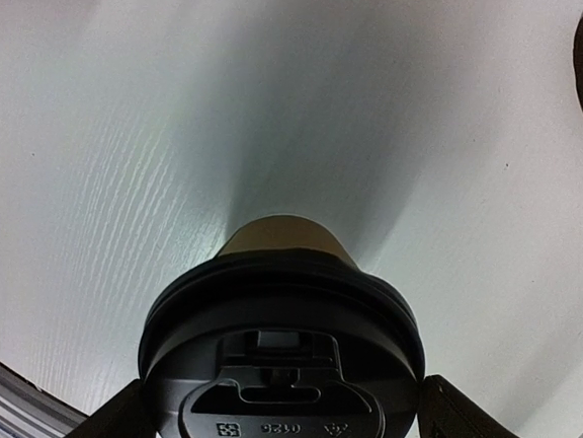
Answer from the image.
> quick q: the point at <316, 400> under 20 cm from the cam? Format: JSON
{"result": true}
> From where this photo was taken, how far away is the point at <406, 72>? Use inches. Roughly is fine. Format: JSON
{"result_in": 6}
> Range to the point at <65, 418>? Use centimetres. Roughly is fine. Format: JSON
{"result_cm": 22}
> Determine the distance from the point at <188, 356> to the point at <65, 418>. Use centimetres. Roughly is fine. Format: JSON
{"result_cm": 26}
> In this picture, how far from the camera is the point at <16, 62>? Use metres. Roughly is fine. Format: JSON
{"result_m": 0.14}
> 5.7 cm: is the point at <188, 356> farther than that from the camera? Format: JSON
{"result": true}
